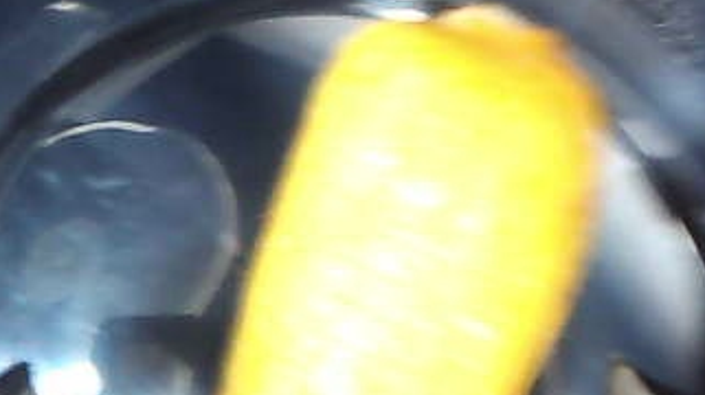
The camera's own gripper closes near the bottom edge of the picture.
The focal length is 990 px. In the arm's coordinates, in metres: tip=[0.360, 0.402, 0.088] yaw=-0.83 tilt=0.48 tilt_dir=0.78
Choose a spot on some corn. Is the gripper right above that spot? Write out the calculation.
Corn: at (374, 354)
Where the gripper would land: (324, 387)
Gap right in the image ≈ 0.005 m
Gap up in the image ≈ 0.006 m
Image right, in the arm's axes = (cos(yaw), sin(yaw)) = (cos(-0.83), sin(-0.83)) = (0.675, -0.738)
Image up, in the arm's axes = (-sin(yaw), cos(yaw)) = (0.738, 0.675)
Move = gap right * image right + gap up * image up = 0.005 * (0.675, -0.738) + 0.006 * (0.738, 0.675) = (0.008, 0.000) m
New position = tip + move = (0.360, 0.402) + (0.008, 0.000) = (0.368, 0.402) m
Length of the move = sqrt(0.008^2 + 0.000^2) = 0.008 m
Lined up (within 0.02 m)? 0.008 < 0.02, so yes
